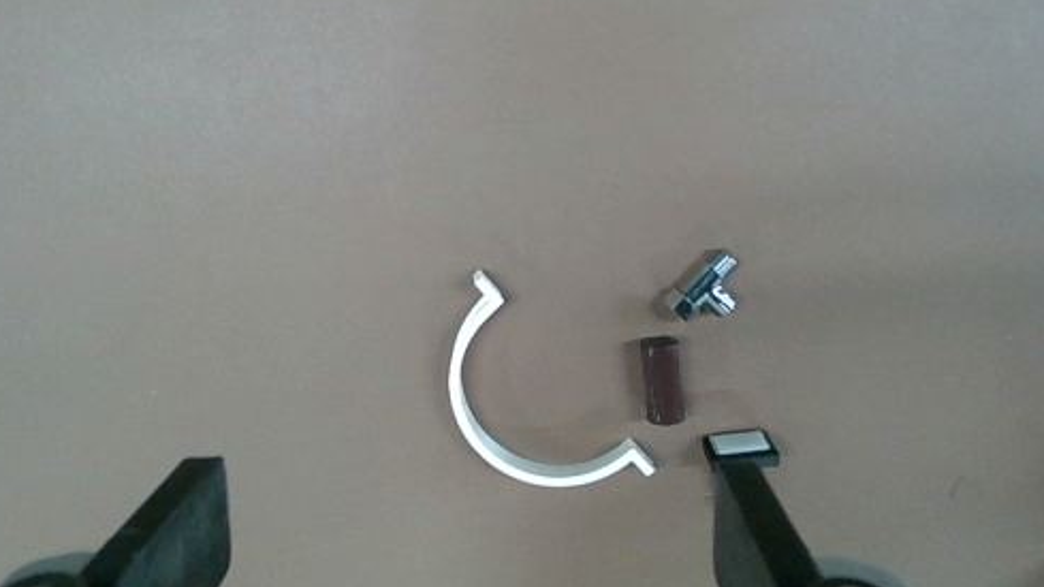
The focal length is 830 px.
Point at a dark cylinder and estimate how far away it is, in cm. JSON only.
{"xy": [656, 351], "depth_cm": 61.3}
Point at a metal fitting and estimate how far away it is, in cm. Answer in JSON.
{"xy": [699, 291], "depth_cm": 61.3}
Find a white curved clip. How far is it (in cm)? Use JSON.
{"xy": [551, 474], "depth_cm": 62.6}
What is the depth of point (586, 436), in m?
0.641
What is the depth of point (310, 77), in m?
0.613
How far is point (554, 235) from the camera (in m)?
0.626
